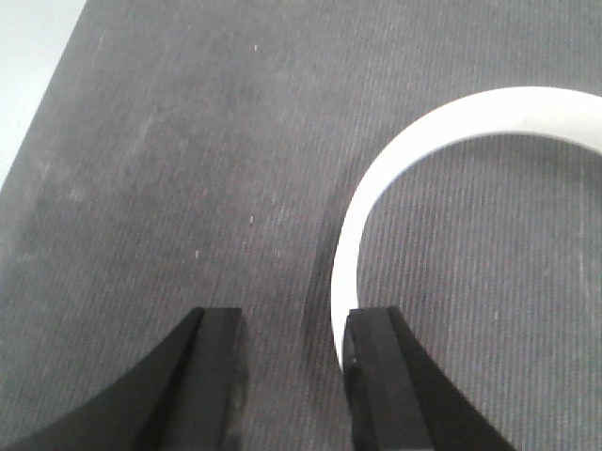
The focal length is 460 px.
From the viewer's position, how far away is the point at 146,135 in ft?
0.698

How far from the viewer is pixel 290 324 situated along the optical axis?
0.185 m

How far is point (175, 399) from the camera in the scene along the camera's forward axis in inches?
3.03

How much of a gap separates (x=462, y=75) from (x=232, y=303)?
0.150m

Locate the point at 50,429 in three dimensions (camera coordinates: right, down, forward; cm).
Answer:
(-3.4, 3.2, 6.7)

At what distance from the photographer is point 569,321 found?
0.599ft

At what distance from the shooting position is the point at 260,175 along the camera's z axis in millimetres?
206

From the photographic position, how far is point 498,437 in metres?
0.067

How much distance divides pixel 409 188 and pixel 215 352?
0.136 m

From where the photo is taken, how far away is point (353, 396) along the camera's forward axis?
0.290 ft

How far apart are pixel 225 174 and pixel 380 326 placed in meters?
0.126

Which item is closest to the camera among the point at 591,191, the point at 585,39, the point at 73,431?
the point at 73,431

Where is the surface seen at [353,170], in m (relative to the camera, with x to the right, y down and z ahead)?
(0.029, -0.016, 0.206)

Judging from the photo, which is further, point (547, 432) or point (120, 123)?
point (120, 123)

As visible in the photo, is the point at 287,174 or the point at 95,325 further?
the point at 287,174

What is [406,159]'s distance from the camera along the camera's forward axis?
19.8 centimetres

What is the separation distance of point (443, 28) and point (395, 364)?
194 mm

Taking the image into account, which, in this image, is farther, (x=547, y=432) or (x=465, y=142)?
(x=465, y=142)

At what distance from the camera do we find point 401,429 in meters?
0.069

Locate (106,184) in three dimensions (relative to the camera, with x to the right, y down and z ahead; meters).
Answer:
(-0.081, -0.010, 0.205)

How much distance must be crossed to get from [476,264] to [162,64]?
0.171m

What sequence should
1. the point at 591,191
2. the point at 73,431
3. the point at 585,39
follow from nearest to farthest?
the point at 73,431 → the point at 591,191 → the point at 585,39

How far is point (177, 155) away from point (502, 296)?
151 millimetres
